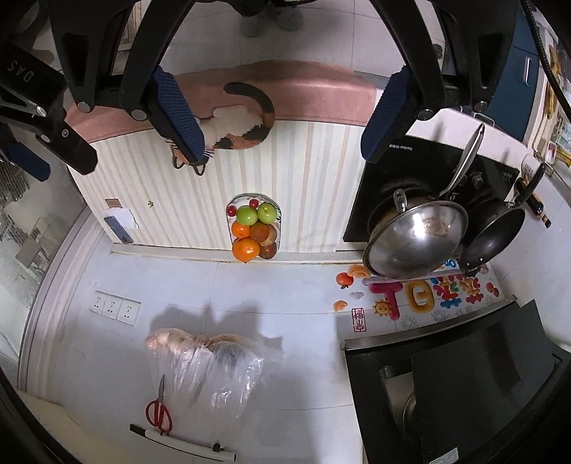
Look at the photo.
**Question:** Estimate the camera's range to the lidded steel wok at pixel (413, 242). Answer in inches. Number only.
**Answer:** 18.1

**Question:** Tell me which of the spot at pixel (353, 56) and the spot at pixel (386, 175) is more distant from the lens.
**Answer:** spot at pixel (353, 56)

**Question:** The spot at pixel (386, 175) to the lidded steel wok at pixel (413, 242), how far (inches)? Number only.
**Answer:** 7.5

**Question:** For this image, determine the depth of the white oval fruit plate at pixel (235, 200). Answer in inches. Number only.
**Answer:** 22.6

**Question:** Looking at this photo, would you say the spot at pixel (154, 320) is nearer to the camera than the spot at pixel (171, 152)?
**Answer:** no

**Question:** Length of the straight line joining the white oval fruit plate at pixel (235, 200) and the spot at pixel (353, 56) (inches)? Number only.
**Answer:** 39.8

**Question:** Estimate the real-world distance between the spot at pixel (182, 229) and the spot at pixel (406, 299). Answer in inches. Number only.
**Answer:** 32.3

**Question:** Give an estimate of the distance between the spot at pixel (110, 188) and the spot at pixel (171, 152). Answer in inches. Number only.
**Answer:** 12.6

